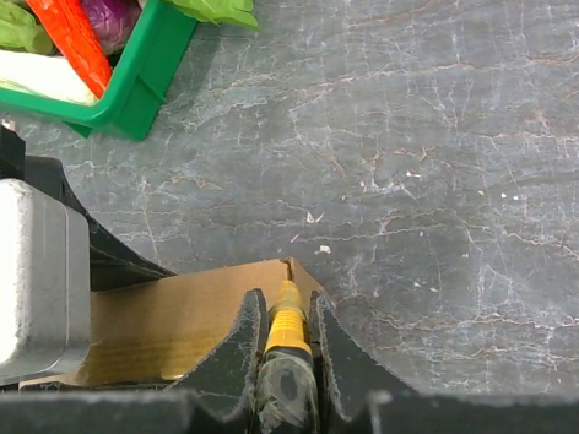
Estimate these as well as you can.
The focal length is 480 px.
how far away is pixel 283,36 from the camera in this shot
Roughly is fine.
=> 15 in
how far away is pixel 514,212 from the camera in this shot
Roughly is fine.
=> 11 in
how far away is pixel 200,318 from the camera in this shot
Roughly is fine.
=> 9 in
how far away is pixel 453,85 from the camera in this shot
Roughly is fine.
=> 13 in
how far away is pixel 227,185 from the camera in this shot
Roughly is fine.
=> 14 in
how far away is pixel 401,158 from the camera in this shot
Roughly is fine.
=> 13 in
